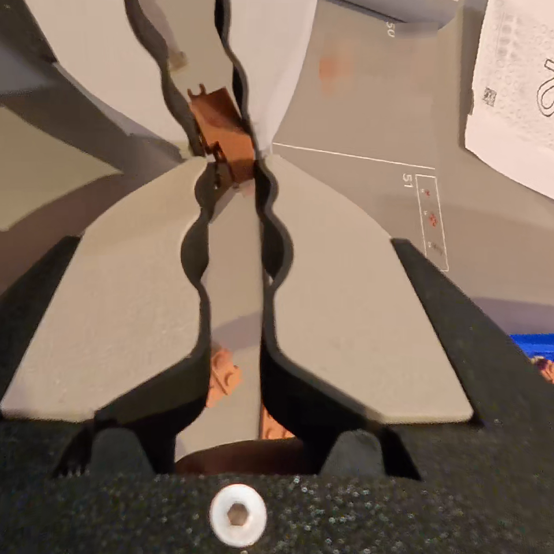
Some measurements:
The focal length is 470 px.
Tell me which of the spot at <122, 267> and the spot at <445, 186> is more distant from the lens. Reply in plain English.
Answer:
The farther one is the spot at <445, 186>.
Tell me which of the spot at <456, 61> and the spot at <72, 64> is more distant from the lens. Reply in plain English.
Answer:
The farther one is the spot at <456, 61>.
Tell me which of the spot at <493, 179> and the spot at <144, 389> is more distant from the lens. Reply in plain English.
Answer:
The farther one is the spot at <493, 179>.
Estimate how far from the lens the spot at <182, 422> is. Use centimeters. A rough figure will do. Reply in plain English.
Answer:
8 cm or so.
I'd like to know the distance between the spot at <144, 389> and the spot at <445, 186>. Use centimeters. A rough figure will do. Reply in plain English.
Answer:
About 26 cm.
how far is the spot at <122, 267> from the spot at <182, 422> in real life
Use centimeters. A rough figure will do. Reply in plain English.
Answer:
approx 3 cm
